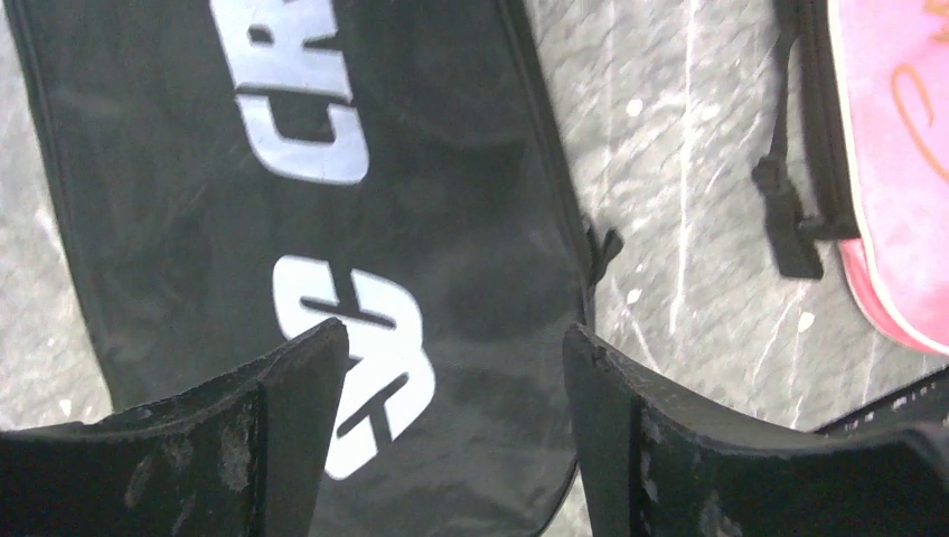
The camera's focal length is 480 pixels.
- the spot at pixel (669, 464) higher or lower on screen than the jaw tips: lower
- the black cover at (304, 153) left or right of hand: left
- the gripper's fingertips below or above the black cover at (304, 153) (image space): below
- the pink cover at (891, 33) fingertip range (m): 0.234
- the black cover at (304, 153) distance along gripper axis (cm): 9.5
